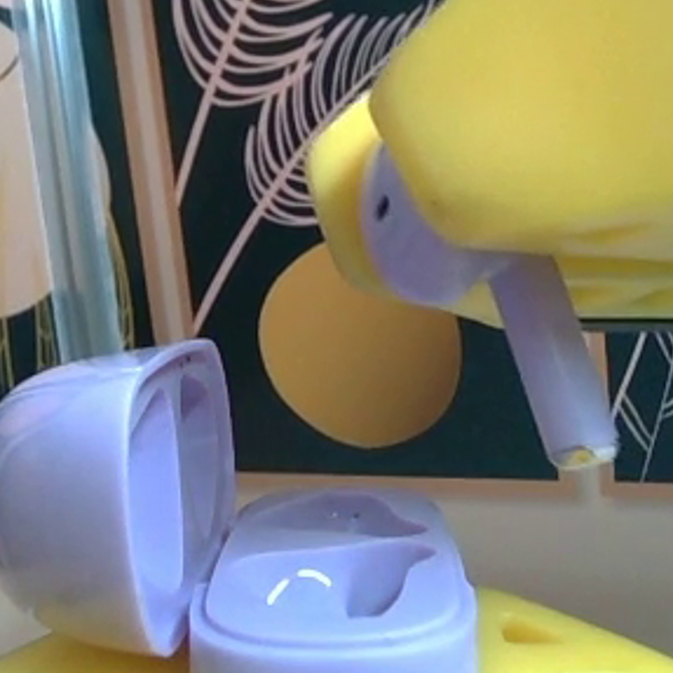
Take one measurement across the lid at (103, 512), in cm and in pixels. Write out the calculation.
Actual size ≈ 2.2 cm
Opposite edges: (103, 357), (103, 646)
Apparent size = 646 - 357 = 289 px
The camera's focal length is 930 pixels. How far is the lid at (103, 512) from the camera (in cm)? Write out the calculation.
Distance from the camera = focal length * actual size / apparent size = 930 * 2.2 / 289 = 7.1 cm
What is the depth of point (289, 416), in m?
0.804
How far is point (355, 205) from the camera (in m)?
0.082
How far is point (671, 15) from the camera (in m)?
0.064
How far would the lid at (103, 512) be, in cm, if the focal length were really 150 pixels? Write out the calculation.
Distance from the camera = focal length * actual size / apparent size = 150 * 2.2 / 289 = 1.1 cm
